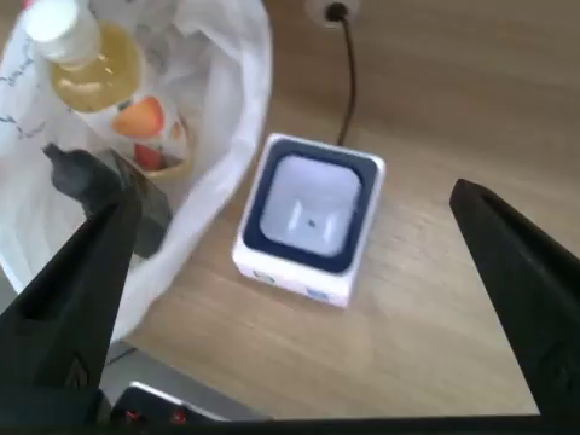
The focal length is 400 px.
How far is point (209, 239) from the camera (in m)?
0.355
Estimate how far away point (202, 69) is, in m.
0.402
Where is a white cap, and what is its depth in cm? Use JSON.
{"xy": [59, 22], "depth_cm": 24.4}
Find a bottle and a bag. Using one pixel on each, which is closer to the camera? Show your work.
Bottle: at (102, 77), depth ≈ 27.1 cm
Bag: at (24, 212), depth ≈ 31.3 cm
Depths: 27.1 < 31.3
Closer to the camera: bottle
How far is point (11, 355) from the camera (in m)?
0.066
